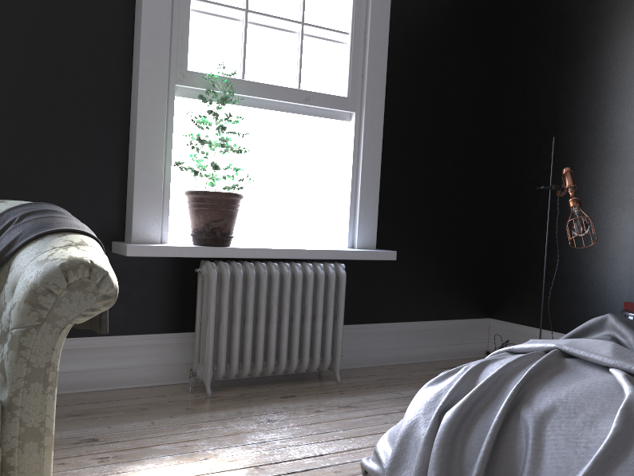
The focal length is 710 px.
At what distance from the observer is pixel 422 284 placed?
18.8 feet

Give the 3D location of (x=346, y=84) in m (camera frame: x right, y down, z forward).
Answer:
(0.22, -1.11, 5.10)

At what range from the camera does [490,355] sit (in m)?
2.95

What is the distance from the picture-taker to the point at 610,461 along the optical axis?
6.66ft

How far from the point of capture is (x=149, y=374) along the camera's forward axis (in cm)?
450

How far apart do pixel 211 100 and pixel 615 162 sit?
2.96m

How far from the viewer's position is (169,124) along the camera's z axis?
4.40 m

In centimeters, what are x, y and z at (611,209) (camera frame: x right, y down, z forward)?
(216, -21, 516)

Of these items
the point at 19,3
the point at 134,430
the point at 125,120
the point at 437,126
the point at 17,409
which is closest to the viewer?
the point at 17,409

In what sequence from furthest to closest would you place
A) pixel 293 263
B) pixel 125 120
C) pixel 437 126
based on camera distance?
pixel 437 126
pixel 293 263
pixel 125 120

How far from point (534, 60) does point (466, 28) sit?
0.62 meters

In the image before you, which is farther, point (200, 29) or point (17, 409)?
point (200, 29)

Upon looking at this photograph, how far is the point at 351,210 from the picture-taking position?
5170 millimetres

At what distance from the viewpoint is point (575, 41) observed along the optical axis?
5479mm

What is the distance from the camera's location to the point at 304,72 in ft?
16.1

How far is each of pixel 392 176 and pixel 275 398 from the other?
202cm

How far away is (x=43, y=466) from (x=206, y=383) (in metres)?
1.78

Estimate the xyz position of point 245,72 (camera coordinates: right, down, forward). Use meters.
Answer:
(-0.47, -1.09, 4.68)

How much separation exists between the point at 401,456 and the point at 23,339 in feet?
4.66

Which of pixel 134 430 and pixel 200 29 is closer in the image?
pixel 134 430

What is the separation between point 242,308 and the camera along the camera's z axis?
179 inches

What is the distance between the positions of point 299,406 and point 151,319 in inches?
43.8

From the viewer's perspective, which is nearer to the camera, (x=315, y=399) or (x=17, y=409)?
(x=17, y=409)
